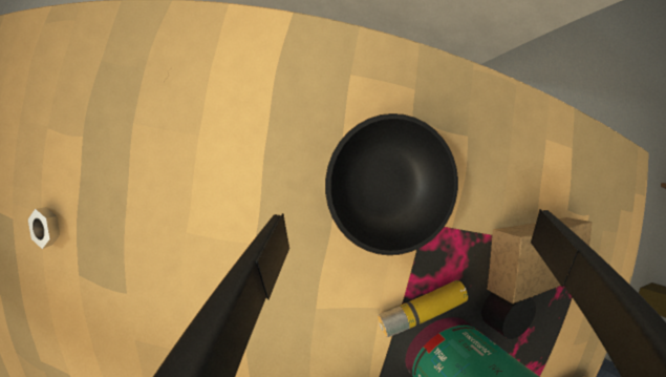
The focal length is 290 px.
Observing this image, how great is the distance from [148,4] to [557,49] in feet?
5.18

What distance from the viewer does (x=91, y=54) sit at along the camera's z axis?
15.1cm

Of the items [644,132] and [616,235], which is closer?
[616,235]

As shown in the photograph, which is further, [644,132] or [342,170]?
[644,132]

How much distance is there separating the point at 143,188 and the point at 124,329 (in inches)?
4.46

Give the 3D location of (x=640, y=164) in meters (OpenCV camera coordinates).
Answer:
(0.440, -0.027, 0.250)

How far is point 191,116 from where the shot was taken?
0.553ft

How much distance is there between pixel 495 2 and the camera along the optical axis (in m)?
0.46

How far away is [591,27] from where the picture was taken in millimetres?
1045

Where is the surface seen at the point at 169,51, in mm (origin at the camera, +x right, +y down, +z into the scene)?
(-114, -89, 162)

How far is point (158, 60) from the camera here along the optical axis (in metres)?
0.16

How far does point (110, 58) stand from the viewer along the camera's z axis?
154 mm

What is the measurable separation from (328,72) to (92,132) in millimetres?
175

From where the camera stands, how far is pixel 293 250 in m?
0.18

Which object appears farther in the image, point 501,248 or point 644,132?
point 644,132

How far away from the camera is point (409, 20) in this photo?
0.63 meters

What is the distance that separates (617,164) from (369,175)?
330 mm
